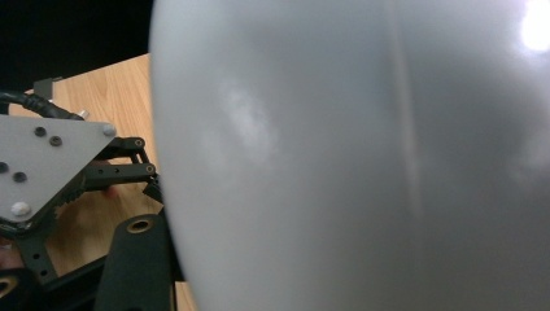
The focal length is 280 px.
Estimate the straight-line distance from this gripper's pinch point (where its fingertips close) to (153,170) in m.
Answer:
0.148

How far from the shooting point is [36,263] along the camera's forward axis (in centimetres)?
15.7

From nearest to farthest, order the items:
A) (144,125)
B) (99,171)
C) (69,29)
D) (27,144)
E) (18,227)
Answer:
(27,144) < (18,227) < (99,171) < (144,125) < (69,29)

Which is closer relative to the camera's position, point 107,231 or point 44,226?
point 44,226

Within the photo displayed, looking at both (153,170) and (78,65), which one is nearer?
(153,170)

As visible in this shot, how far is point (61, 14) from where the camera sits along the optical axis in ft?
2.975

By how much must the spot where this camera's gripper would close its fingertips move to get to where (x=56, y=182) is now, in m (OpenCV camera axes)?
(-0.113, 0.006, 0.021)

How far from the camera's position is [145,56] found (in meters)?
0.396

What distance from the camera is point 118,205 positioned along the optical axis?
0.249 m

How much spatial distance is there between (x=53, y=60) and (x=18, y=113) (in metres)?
0.856

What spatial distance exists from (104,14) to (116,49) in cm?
12.9

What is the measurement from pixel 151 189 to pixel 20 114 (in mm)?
232

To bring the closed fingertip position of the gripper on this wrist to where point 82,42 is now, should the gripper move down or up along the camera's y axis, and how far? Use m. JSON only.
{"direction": "up", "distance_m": 0.408}

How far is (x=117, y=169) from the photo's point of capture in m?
0.201

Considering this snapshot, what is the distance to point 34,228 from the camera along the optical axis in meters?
0.157

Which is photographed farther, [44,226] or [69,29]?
[69,29]

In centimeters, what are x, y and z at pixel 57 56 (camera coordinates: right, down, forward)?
(-75.7, -34.5, 97.6)

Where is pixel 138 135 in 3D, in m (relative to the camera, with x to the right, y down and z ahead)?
(-0.146, -0.021, 0.301)

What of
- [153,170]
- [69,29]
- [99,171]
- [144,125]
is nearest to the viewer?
[99,171]

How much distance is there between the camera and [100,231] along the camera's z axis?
0.235 meters

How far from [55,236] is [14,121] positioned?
0.149 meters

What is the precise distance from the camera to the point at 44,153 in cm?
13.2

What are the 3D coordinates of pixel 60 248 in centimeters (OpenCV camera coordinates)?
(-17.3, 7.5, 22.6)

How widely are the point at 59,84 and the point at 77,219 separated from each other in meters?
0.214

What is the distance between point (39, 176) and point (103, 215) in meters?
0.128

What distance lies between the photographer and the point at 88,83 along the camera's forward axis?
1.179 ft
